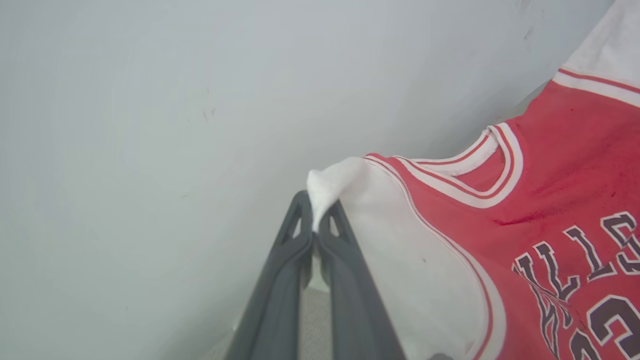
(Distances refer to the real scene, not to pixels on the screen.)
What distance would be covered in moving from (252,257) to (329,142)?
292 mm

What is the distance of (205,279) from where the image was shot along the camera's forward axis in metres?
0.598

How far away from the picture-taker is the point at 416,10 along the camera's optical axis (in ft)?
1.537

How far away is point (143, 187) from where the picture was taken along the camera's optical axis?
45.0cm

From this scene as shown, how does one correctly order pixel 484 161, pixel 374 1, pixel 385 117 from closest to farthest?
pixel 484 161 → pixel 374 1 → pixel 385 117

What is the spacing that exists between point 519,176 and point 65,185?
595mm

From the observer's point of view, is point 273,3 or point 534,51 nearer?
point 273,3

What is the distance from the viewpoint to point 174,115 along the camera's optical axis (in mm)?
414

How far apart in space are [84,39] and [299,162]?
33.8 cm

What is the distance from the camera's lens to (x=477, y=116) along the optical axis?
65.7cm

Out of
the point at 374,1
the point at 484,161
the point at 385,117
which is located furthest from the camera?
the point at 385,117

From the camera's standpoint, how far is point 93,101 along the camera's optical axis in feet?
1.206

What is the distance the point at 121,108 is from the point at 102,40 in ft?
0.272

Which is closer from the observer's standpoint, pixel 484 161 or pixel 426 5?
pixel 484 161

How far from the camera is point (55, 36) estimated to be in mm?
320

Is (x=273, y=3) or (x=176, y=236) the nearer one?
(x=273, y=3)

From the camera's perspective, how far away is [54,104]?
353mm

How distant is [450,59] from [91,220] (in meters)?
0.678

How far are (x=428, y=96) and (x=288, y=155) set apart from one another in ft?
0.997

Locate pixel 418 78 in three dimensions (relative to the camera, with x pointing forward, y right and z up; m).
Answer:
(0.540, 0.185, 0.191)

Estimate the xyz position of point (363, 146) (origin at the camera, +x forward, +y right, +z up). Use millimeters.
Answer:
(572, 85, 66)

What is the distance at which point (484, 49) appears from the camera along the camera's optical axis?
56.5cm

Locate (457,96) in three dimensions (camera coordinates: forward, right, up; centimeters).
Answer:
(60.2, 29.2, 17.7)
